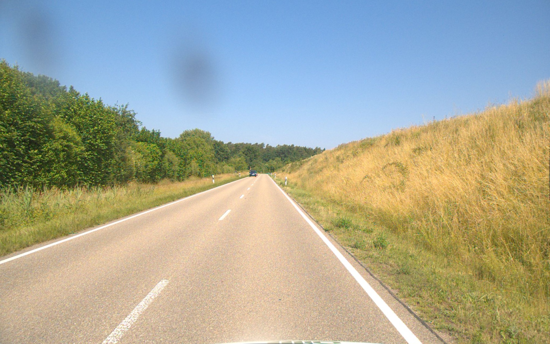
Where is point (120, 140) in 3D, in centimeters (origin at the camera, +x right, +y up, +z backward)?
(-1346, 232, -3914)

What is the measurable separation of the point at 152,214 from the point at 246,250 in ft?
24.9

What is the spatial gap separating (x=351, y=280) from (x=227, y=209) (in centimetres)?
1231

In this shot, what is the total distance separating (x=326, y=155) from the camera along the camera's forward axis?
224ft

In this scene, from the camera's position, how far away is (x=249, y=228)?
40.7 feet

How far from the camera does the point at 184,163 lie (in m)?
69.9

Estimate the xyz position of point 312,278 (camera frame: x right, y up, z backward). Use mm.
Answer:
(470, -1492, -6612)

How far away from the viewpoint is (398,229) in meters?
12.6

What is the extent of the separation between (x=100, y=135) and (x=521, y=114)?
2722cm

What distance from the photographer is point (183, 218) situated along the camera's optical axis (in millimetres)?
14666

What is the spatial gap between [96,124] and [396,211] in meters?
26.0

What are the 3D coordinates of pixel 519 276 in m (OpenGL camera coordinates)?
(3.36, -1.44, -6.49)

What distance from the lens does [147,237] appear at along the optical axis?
1045 centimetres

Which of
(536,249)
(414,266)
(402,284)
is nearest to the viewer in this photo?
(402,284)

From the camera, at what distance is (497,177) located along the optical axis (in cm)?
1163

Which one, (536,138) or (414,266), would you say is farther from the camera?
(536,138)

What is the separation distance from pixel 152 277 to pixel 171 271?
0.43 metres

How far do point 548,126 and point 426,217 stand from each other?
17.0 ft

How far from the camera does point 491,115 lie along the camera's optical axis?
18.2 metres

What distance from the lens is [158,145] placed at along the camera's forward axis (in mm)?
53530

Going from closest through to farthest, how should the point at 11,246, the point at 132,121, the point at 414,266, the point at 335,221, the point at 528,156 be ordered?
1. the point at 414,266
2. the point at 11,246
3. the point at 528,156
4. the point at 335,221
5. the point at 132,121

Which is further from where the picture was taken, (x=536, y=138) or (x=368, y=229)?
(x=536, y=138)
